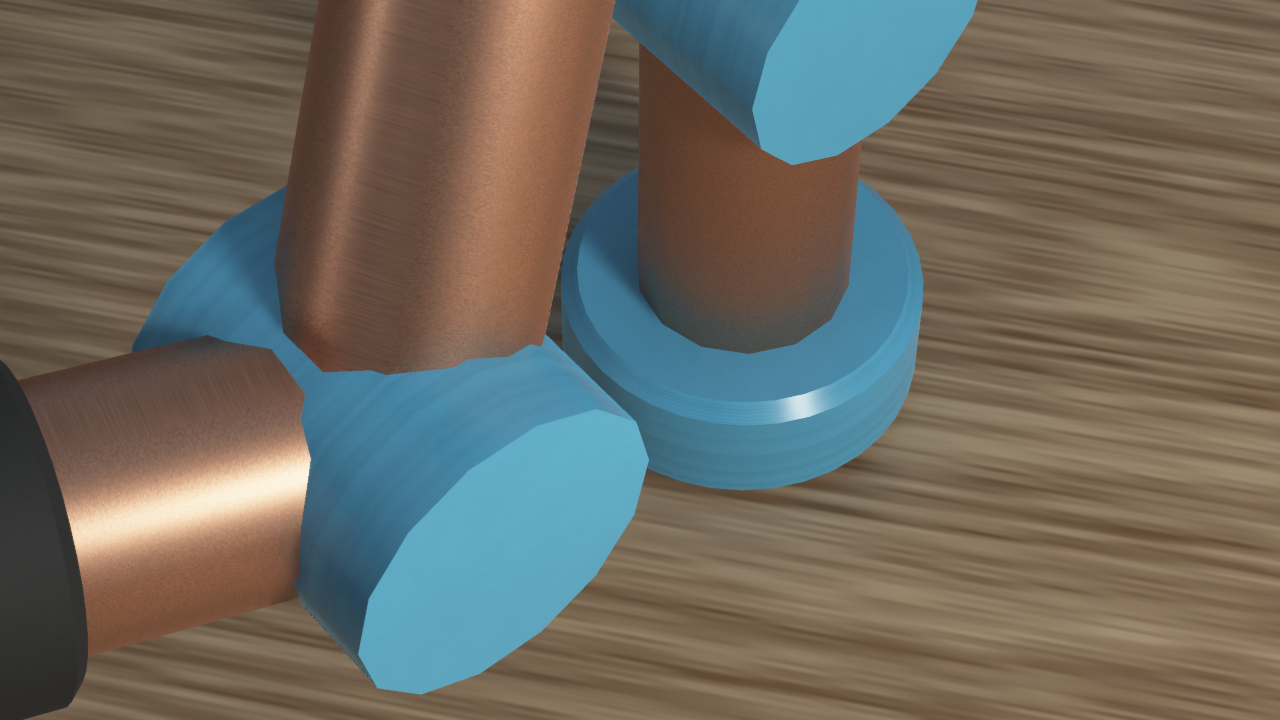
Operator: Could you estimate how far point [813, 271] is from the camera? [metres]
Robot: 0.75
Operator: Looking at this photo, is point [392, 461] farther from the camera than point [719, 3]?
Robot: no
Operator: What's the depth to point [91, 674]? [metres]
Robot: 0.75
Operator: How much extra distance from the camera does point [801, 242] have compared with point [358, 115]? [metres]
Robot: 0.18
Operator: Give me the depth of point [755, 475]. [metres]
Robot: 0.78
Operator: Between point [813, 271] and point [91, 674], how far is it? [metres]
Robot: 0.20
